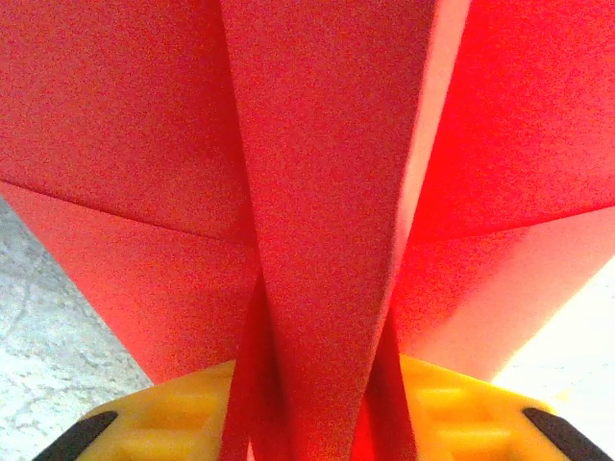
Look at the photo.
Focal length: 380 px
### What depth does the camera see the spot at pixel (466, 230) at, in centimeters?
8.1 cm

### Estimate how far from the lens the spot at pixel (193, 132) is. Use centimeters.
7.3 cm

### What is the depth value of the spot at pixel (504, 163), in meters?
0.077 m

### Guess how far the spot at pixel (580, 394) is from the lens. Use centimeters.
9.9 cm

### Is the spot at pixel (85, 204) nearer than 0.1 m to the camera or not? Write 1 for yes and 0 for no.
1

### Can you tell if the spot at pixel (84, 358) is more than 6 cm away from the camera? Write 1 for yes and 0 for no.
1

